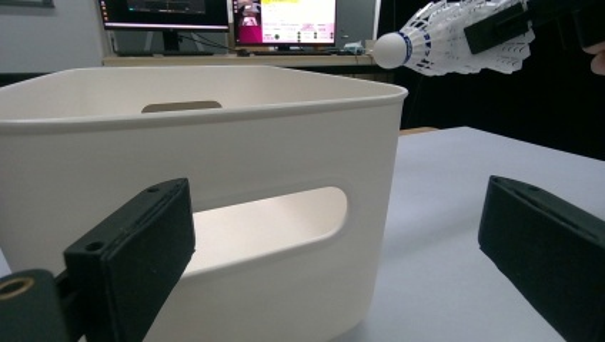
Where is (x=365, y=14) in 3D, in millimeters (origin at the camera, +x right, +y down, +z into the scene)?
(496, -1230, 2425)

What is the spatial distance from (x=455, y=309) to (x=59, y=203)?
23.2 centimetres

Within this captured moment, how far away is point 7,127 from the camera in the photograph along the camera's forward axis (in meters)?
0.084

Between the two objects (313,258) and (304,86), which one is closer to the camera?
(313,258)

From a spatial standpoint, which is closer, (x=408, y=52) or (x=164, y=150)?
(x=164, y=150)

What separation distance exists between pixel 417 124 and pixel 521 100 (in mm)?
462

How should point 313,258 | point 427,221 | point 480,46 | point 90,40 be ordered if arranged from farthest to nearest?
point 90,40 > point 427,221 > point 480,46 > point 313,258

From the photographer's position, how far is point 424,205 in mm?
352

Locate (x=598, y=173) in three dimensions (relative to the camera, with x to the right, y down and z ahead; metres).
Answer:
(0.427, 0.003, 0.444)

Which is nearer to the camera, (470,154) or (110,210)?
(110,210)

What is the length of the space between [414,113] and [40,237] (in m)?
1.587

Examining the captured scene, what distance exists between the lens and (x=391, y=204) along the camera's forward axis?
1.173 feet

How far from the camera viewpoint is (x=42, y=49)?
1.191 meters

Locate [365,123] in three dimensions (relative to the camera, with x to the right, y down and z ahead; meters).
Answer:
(0.028, -0.021, 0.136)

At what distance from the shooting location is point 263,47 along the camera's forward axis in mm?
1777

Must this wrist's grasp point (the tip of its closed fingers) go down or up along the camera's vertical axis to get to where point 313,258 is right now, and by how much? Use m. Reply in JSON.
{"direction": "down", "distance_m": 0.035}

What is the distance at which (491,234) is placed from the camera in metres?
0.087

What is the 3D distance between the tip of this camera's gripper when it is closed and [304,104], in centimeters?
3.4

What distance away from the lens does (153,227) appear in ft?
0.223

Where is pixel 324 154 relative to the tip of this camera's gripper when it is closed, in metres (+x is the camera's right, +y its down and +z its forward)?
(0.000, -0.014, 0.017)

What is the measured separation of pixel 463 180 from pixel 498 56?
0.207m

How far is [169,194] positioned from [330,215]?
17.9 cm

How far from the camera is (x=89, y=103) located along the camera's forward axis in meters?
0.280

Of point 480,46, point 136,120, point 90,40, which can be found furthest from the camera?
point 90,40

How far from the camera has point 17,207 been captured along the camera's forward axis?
0.093m

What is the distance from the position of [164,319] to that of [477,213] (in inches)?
12.91

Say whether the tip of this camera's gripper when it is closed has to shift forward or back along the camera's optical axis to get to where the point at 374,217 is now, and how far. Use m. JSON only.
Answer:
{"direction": "forward", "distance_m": 0.049}
